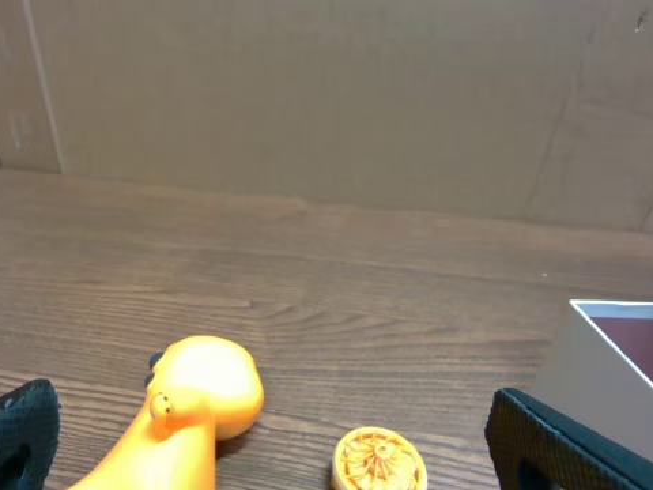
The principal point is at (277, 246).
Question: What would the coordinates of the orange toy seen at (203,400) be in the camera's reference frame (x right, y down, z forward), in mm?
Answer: -39, 81, 231

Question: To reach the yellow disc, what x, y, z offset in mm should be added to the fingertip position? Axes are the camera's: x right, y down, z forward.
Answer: 57, 85, 152

